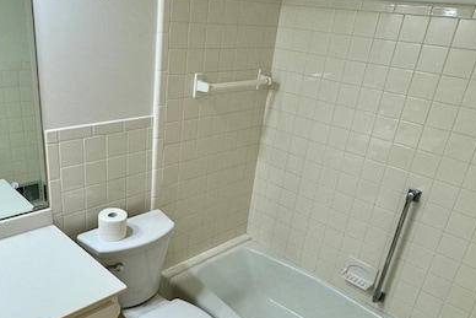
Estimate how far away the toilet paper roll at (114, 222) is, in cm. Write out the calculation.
Edges: (113, 207), (113, 241)
Real size ≈ 13.1 cm
Size in the image = 241 - 207 = 34 px
Focal length ≈ 410 px
Distance = focal length × real size / size in the image = 410 × 13.1 / 34 = 158.0 cm
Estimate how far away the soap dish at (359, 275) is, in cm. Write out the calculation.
Edges: (344, 268), (374, 283)
Real size ≈ 16.6 cm
Size in the image = √((374 - 344)² + (283 - 268)²) = 34 px
Distance = focal length × real size / size in the image = 410 × 16.6 / 34 = 200.2 cm
